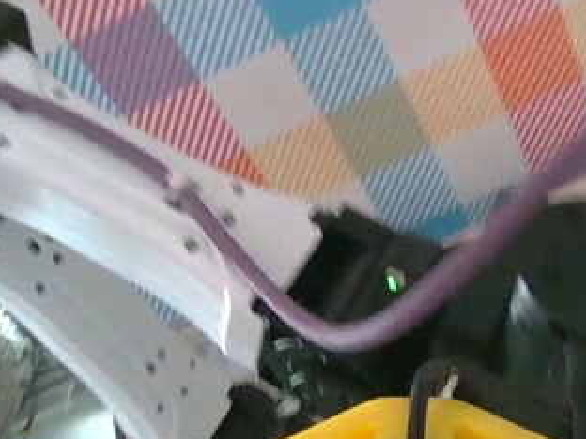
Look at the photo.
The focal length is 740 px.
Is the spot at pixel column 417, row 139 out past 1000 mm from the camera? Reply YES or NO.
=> NO
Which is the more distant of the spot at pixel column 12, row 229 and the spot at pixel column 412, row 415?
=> spot at pixel column 12, row 229
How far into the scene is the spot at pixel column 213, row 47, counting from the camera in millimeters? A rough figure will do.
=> 707
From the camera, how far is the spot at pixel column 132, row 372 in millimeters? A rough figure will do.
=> 462
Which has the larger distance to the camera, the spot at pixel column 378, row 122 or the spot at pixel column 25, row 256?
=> spot at pixel column 378, row 122
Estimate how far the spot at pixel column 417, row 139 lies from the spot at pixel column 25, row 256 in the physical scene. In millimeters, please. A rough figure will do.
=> 454
